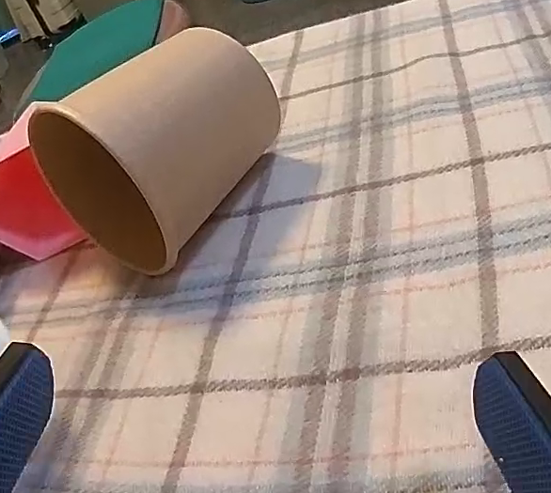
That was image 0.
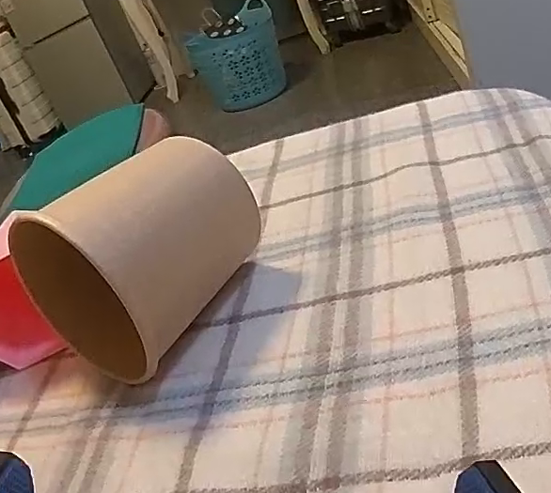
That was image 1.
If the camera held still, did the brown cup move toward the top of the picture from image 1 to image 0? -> yes
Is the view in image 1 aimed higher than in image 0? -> yes
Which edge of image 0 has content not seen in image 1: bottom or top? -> bottom
